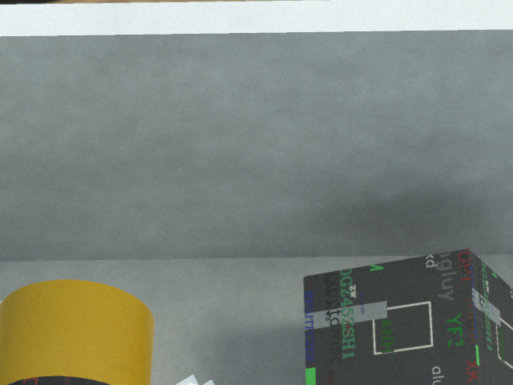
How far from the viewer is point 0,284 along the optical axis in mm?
693

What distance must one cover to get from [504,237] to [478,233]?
0.043ft

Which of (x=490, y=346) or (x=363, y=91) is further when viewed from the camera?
(x=490, y=346)

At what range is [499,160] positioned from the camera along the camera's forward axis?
59.6 centimetres

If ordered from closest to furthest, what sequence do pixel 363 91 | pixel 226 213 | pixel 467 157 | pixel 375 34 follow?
pixel 375 34 < pixel 363 91 < pixel 467 157 < pixel 226 213

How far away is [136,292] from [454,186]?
6.23 inches

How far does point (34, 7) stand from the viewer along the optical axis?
1.639ft

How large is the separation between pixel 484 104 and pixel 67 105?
14.8 cm

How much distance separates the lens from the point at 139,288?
2.271ft

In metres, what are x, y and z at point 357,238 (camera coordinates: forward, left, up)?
(0.675, -0.044, -0.020)

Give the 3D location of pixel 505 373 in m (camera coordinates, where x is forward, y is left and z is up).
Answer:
(0.615, -0.099, -0.072)

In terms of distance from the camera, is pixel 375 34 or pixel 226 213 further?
pixel 226 213

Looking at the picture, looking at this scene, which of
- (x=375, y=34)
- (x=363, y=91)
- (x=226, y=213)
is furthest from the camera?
(x=226, y=213)

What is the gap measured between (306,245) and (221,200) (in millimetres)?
66

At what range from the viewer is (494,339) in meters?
0.61

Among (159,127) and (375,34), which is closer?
(375,34)

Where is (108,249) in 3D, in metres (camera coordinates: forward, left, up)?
(0.684, 0.065, -0.025)

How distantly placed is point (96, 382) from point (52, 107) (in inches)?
3.89

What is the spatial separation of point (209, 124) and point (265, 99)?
0.095 feet

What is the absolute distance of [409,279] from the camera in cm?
60.8

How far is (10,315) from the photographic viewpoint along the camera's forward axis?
1.870 ft

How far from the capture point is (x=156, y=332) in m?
0.68

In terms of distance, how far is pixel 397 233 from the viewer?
2.200 ft
